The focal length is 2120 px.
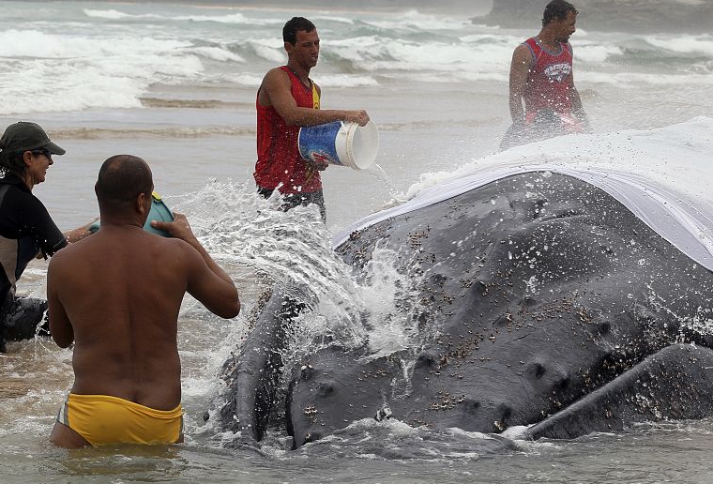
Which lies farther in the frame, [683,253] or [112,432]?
[683,253]

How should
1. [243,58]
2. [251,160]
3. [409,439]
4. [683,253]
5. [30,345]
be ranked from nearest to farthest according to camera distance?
1. [409,439]
2. [683,253]
3. [30,345]
4. [251,160]
5. [243,58]

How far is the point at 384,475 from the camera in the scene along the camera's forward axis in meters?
7.12

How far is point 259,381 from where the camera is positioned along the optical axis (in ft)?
25.9

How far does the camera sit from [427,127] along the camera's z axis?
34.8 metres

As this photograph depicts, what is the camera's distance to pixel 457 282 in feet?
28.9

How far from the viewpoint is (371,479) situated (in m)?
7.05

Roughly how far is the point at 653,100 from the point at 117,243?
111 ft

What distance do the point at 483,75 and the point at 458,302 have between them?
56.1 meters

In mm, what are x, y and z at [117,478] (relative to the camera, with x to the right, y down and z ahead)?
(-808, 801, 7183)

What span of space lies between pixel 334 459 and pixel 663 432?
148cm

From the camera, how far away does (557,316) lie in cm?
835

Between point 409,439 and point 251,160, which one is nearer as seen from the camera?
point 409,439

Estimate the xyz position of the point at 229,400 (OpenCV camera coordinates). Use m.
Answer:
(-0.47, 0.59, 7.85)

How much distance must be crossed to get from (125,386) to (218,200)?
14.4ft

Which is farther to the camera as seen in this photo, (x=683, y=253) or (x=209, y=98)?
(x=209, y=98)

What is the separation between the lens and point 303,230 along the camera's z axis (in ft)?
33.2

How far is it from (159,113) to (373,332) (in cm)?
2796

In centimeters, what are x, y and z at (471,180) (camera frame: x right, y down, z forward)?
(59, -31, 1082)

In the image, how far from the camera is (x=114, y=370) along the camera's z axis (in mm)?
7585

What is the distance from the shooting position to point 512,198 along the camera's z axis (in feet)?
32.6

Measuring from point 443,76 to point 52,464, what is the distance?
55.6m

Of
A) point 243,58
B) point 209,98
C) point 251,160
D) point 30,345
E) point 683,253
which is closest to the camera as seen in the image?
point 683,253
